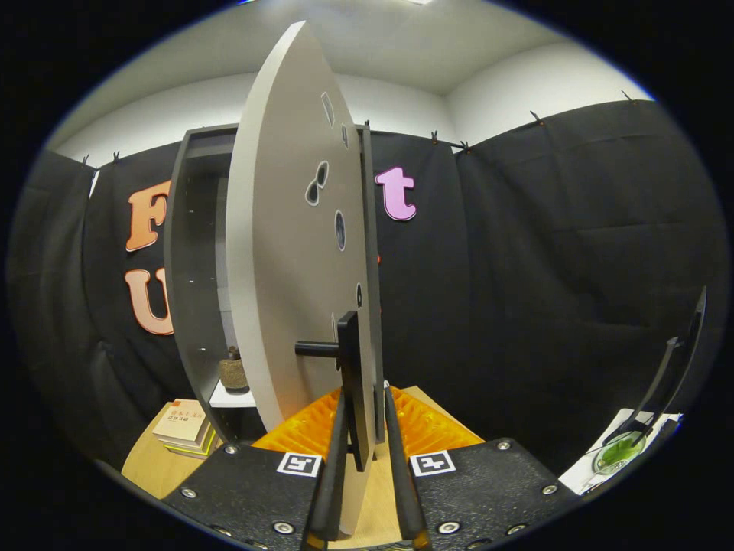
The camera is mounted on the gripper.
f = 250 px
camera range to point (175, 356) - 67.6 cm
more distant of point (544, 402) / point (459, 118) - point (459, 118)
closer one (point (534, 333), point (211, 284)) - point (211, 284)
measured depth of point (521, 292) - 88.9 cm
depth of point (423, 259) - 102.8 cm
